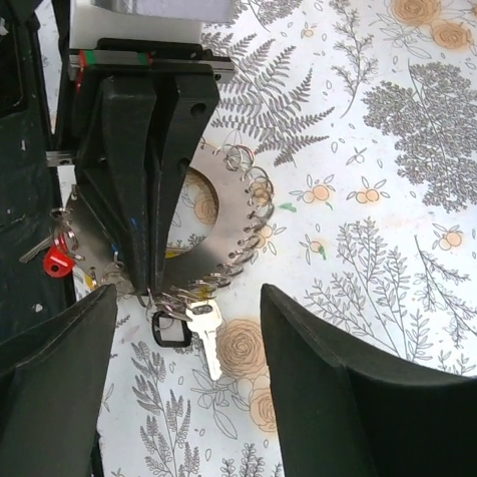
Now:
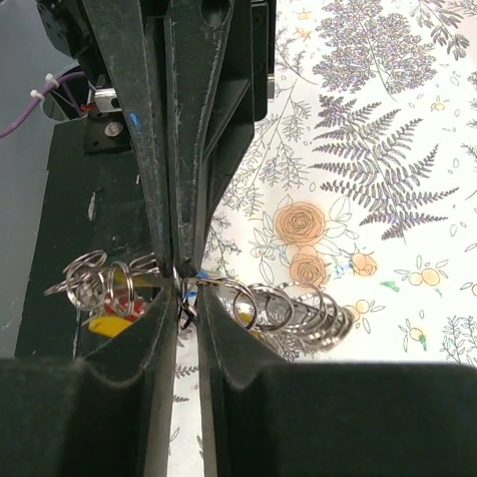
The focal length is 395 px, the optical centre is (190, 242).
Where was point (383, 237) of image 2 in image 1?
[275, 164]
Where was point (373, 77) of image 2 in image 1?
[245, 10]
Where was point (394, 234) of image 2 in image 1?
[284, 160]
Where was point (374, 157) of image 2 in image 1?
[257, 89]
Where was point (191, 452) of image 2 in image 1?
[129, 403]
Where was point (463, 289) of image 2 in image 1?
[349, 198]
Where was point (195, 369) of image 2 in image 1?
[122, 322]
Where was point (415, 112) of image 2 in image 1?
[287, 40]
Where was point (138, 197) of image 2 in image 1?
[27, 164]
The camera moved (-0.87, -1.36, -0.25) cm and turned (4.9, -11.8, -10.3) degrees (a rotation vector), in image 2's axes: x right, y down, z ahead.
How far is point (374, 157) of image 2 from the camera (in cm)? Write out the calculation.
Same point in image 1: (257, 89)
Lens distortion: small
With the camera's turn undone = (257, 89) rotated by (-4.9, 11.8, 10.3) degrees = (366, 140)
Shift in y = 140 - 157 = -17 px
Pixels from centre = 140 - 242 = -102 px
Depth = (focal length * move down - pixels from centre * move ahead) / shift = (395 * (-1.36) - (-102) * (-0.25)) / (-17) = (-537.2 - 25.5) / (-17) = -562.7 / (-17) = 33.1 cm
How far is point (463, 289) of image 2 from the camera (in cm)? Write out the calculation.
Same point in image 1: (349, 198)
Lens distortion: small
With the camera's turn undone = (349, 198) rotated by (-4.9, 11.8, 10.3) degrees = (456, 269)
Shift in y = 269 - 289 = -20 px
Pixels from centre = 269 - 242 = 27 px
Depth = (focal length * move down - pixels from centre * move ahead) / shift = (395 * (-1.36) - 27 * (-0.25)) / (-20) = (-537.2 - (-6.75)) / (-20) = -530.45 / (-20) = 26.5 cm
